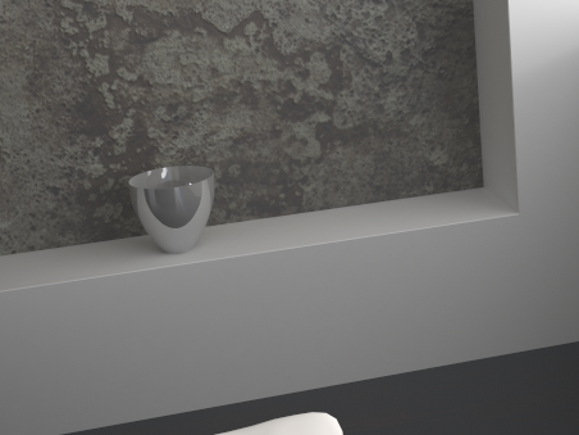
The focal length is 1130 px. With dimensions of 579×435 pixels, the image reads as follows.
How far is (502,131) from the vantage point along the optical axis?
302 centimetres

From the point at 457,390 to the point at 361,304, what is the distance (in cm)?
33

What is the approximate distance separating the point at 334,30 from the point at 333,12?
0.16ft

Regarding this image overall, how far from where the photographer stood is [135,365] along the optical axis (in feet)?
9.62

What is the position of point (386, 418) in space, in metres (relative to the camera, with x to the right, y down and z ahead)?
(0.24, 0.48, 2.84)

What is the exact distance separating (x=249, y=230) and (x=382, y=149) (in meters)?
0.44

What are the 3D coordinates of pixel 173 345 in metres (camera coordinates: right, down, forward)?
(-0.29, 0.31, 2.93)

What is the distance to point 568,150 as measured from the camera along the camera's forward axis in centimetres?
298

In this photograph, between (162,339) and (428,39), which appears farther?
(428,39)

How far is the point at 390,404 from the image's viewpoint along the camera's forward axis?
290 cm

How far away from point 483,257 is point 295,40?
0.77m

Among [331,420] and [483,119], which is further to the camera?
[483,119]

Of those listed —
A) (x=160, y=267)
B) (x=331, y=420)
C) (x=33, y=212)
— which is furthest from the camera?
(x=33, y=212)

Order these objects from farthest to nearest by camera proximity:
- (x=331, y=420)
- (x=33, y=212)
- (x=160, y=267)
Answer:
(x=33, y=212), (x=160, y=267), (x=331, y=420)

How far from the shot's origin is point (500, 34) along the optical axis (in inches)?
115

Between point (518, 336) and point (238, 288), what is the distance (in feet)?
2.56

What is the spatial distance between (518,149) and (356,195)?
1.64 ft

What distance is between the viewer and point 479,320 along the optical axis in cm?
306

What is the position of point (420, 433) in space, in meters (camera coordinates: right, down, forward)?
(0.31, 0.50, 2.75)

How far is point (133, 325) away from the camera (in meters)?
2.90

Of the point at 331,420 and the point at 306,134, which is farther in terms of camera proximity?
the point at 306,134

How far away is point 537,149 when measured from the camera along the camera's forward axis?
9.70 feet

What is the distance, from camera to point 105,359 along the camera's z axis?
9.56 feet
